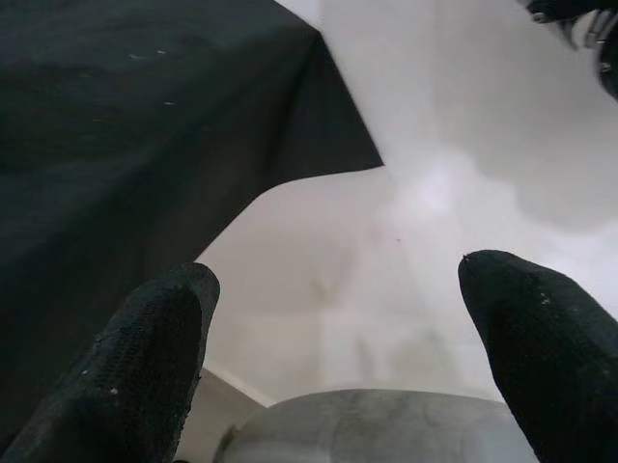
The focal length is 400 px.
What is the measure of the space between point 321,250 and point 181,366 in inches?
16.21

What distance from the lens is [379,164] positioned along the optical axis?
0.375 meters

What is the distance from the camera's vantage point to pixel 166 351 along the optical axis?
7.2 centimetres

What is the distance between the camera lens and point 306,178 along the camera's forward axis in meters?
0.419

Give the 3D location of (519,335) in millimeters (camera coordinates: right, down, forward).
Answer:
(39, 20, 75)

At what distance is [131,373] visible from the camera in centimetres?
6.2

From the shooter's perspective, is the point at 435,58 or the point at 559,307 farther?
the point at 435,58

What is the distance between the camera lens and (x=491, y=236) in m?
0.387

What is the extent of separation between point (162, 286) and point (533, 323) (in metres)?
0.072

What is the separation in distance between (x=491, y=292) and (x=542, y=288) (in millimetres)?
14

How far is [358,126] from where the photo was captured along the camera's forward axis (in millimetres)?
360

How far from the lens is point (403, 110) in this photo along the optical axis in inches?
13.15

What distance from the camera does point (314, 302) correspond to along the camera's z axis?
0.572 metres

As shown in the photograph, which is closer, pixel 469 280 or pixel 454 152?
pixel 469 280

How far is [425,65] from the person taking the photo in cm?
30.5

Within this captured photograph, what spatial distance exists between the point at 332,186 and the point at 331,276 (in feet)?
0.476

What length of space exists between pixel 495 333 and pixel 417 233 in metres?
0.340

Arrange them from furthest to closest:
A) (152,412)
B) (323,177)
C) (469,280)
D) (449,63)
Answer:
(323,177), (449,63), (469,280), (152,412)

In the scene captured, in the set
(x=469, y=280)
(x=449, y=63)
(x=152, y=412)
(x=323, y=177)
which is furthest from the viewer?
(x=323, y=177)

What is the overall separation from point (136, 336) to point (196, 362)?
22 millimetres

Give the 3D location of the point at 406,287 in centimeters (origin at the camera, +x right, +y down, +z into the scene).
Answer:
(10.9, 6.8, 47.9)

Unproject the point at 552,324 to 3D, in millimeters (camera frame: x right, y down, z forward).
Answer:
(41, 16, 68)
